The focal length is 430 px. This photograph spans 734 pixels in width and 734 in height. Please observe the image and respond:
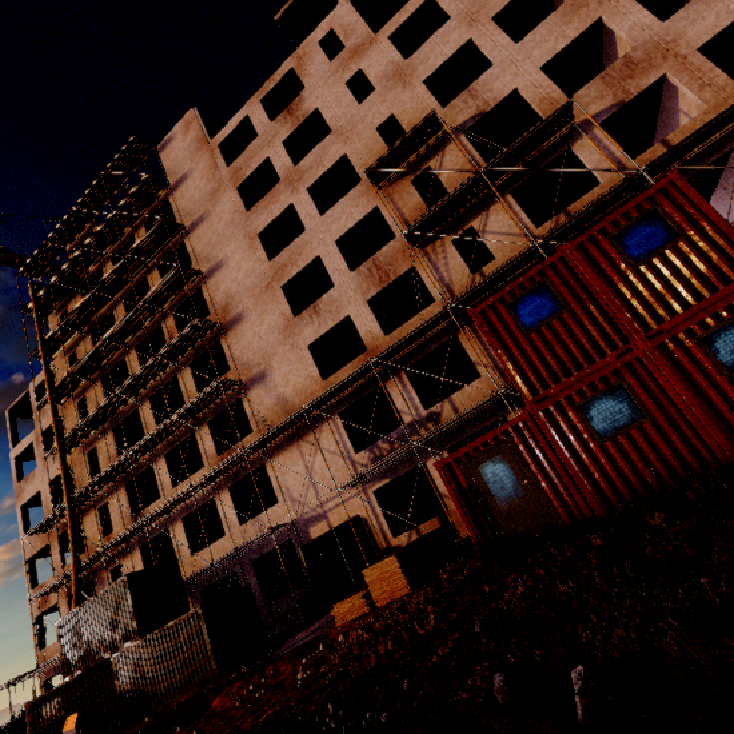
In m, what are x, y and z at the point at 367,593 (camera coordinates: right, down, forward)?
(0.04, 6.50, 12.52)

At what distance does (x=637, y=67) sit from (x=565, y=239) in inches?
284

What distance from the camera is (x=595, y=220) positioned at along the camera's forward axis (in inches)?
626

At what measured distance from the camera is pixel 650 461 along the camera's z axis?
787 centimetres

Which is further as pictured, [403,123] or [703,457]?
[403,123]

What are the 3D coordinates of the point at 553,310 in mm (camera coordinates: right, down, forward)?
(4031, -1234, 9035)

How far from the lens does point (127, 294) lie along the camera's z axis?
30.6 metres

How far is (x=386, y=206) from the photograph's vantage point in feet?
61.9

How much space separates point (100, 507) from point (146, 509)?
4871mm

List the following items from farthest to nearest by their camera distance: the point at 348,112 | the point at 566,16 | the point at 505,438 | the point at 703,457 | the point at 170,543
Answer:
1. the point at 170,543
2. the point at 348,112
3. the point at 566,16
4. the point at 505,438
5. the point at 703,457

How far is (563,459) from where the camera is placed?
852 cm

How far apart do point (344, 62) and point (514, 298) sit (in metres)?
21.4

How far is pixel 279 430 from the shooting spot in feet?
69.6

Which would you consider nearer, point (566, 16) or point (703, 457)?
point (703, 457)

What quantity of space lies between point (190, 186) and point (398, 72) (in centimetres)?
1557

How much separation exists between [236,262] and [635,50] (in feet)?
70.9

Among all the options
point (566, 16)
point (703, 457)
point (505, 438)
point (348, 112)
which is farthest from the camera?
point (348, 112)

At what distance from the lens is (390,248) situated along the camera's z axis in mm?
20513

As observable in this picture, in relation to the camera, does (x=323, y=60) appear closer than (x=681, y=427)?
No

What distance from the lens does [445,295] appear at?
1882cm

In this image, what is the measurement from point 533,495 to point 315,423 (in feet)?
45.7

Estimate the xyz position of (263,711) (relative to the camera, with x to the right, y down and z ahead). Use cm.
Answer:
(-186, 624, 801)

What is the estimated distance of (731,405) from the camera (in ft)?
24.2
